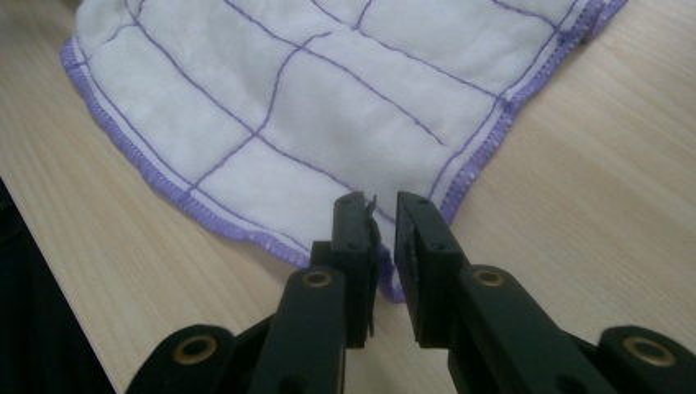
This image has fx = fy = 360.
<question>the depth at the surface at <171, 68>? Use m. No need to be exact.</question>
<answer>About 0.18 m.</answer>
<question>the depth at the surface at <353, 353>? Use m. No need to be exact.</question>
<answer>About 0.12 m.</answer>
<question>the depth at the surface at <338, 240>? Use m. No need to be exact.</question>
<answer>About 0.08 m.</answer>
<question>the depth at the surface at <445, 284>? Use m. No need to be exact.</question>
<answer>About 0.07 m.</answer>
<question>the depth at the surface at <137, 335>? Use m. No need to be exact.</question>
<answer>About 0.13 m.</answer>
